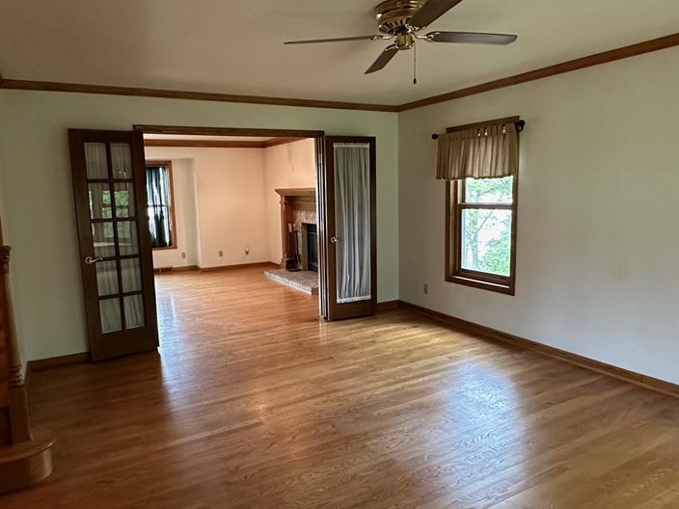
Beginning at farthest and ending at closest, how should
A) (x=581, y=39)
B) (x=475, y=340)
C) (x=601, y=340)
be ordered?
(x=475, y=340), (x=601, y=340), (x=581, y=39)

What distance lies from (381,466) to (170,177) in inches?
300

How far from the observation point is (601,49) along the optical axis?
11.6ft

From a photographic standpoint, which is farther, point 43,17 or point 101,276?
point 101,276

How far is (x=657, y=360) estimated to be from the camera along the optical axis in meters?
3.55

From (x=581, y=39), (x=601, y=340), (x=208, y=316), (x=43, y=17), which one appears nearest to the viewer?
(x=43, y=17)

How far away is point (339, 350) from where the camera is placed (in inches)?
178

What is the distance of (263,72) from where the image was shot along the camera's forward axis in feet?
12.8

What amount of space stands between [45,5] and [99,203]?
2.10m

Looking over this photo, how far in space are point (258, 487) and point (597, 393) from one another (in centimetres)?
253

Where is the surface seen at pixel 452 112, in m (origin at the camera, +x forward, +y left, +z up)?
(5.03, -1.19, 1.50)

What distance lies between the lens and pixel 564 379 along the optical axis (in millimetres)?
3766

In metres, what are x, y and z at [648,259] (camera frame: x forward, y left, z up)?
(3.52, -2.26, -0.04)

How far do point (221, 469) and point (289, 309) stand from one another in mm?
3498

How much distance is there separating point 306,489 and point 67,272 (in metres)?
3.11

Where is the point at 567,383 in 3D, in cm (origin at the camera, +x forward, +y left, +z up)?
(369, -175, -99)

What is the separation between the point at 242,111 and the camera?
193 inches

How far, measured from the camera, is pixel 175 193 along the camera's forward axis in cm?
899

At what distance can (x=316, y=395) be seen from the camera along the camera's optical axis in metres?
3.52

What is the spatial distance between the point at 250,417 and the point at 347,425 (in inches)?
26.4

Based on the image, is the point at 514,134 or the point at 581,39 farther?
the point at 514,134

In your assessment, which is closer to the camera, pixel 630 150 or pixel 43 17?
pixel 43 17

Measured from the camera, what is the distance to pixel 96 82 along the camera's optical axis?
4.05m
